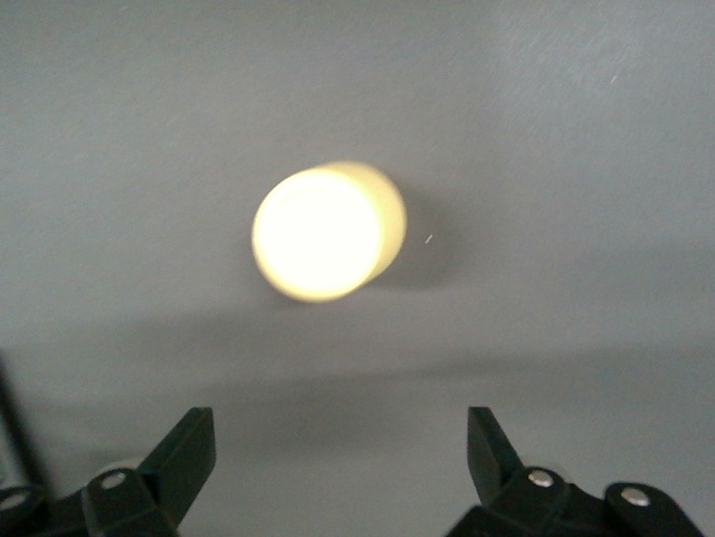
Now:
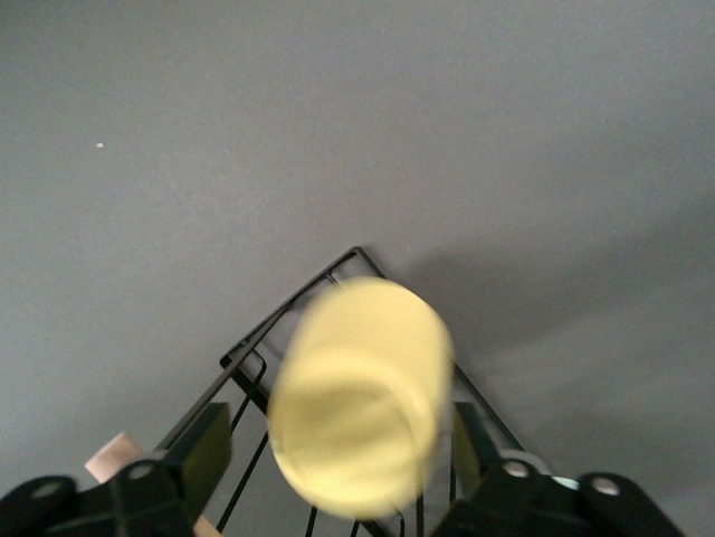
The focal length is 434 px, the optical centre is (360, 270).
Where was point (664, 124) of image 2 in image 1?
[258, 361]
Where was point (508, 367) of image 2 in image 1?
hidden
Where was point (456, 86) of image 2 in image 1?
[105, 258]
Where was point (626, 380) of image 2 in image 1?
out of view
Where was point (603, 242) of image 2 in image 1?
hidden
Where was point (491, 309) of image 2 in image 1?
[88, 448]
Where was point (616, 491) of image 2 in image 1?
on the gripper
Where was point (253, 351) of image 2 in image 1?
out of view
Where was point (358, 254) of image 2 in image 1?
out of view
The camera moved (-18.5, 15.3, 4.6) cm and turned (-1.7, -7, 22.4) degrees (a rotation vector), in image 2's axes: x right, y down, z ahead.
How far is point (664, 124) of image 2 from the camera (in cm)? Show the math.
Same point in image 1: (258, 361)
Lens distortion: small
Corrected for the turn = (258, 361) rotated by (1.7, 7, -22.4) degrees = (350, 368)
Disparity in x = 350 - 664 = -314 px
Pixels from centre = 350 - 360 = -10 px
Depth = (focal length · move right - pixels from centre · move ahead) / disparity = (434 · (-18.5) - (-10) · 4.6) / (-314) = (-8029 - (-46)) / (-314) = -7983 / (-314) = 25.4 cm
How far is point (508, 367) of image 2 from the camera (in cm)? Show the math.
Same point in image 1: hidden, so can't triangulate
Depth by eye ≈ 29.8 cm
